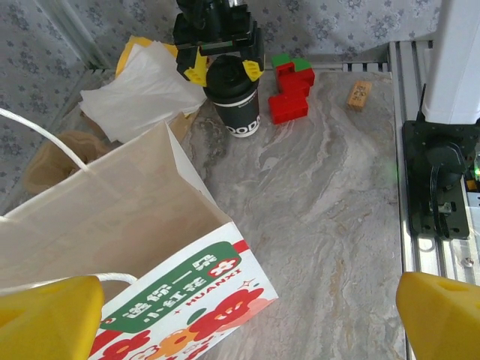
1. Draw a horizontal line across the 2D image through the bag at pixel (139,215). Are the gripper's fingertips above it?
no
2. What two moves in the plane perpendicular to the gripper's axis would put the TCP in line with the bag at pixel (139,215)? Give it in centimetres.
left: 10.7 cm and down: 8.5 cm
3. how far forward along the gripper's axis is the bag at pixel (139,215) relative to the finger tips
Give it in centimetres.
approx. 17.7 cm
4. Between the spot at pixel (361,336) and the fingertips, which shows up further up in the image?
the fingertips
